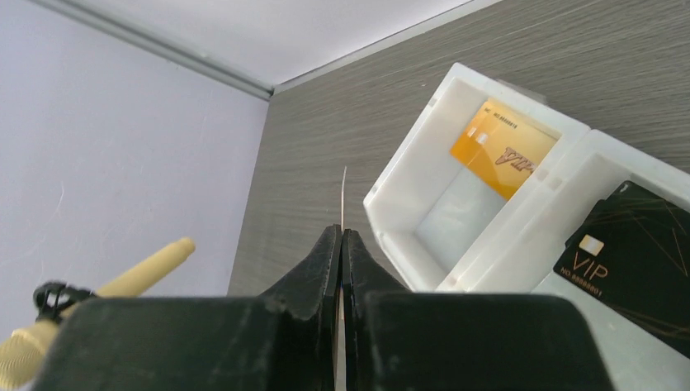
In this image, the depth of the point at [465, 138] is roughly 0.31 m.
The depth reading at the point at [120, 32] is 0.61 m.
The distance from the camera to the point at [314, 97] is 0.60 m.
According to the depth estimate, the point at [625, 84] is 0.25 m from the camera.
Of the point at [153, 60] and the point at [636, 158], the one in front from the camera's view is the point at [636, 158].
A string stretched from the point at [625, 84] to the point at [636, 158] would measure 0.12 m.
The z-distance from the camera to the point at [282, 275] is 0.56 m.
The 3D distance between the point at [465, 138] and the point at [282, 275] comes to 0.36 m.
